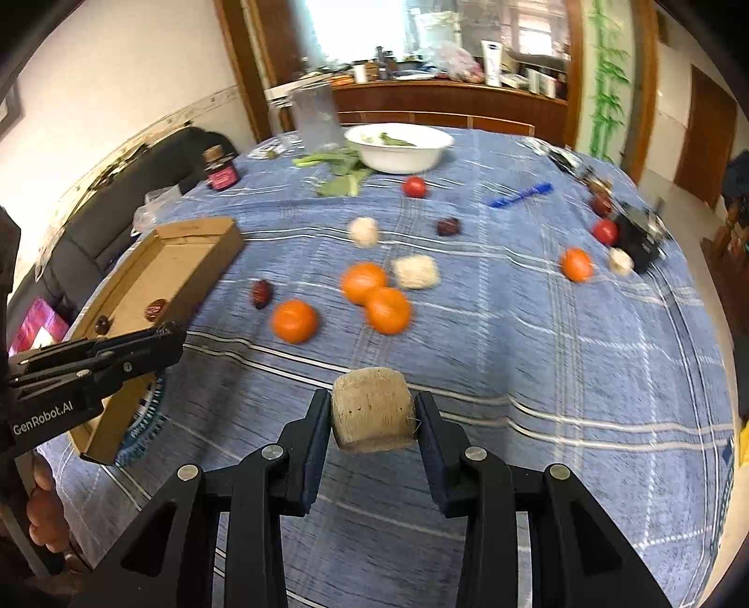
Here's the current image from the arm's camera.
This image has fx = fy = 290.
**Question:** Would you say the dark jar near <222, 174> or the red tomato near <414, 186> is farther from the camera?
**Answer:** The dark jar.

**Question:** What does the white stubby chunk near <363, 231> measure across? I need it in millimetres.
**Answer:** About 28 millimetres across.

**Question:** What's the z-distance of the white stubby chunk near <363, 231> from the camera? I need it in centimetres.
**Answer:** It's roughly 26.5 centimetres from the lens.

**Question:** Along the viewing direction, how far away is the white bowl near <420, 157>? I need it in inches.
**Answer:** It's roughly 13.0 inches from the lens.

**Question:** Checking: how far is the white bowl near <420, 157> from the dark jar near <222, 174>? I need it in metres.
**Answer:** 0.368 metres or so.

